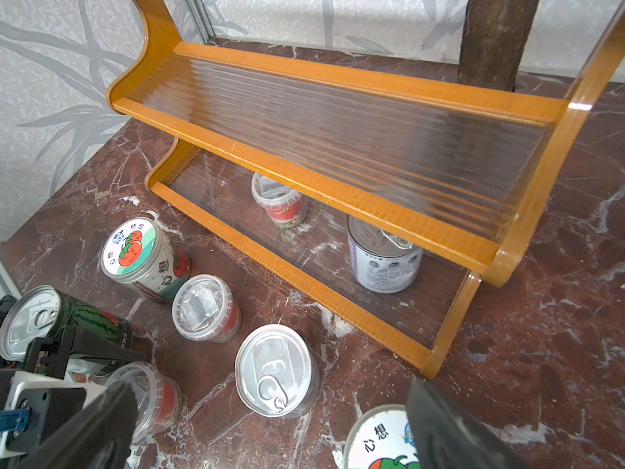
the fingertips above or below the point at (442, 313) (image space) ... below
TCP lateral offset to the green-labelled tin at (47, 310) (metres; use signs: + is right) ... -0.244
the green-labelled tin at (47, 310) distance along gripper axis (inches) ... 7.0
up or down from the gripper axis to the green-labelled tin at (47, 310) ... down
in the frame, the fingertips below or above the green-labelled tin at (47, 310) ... below
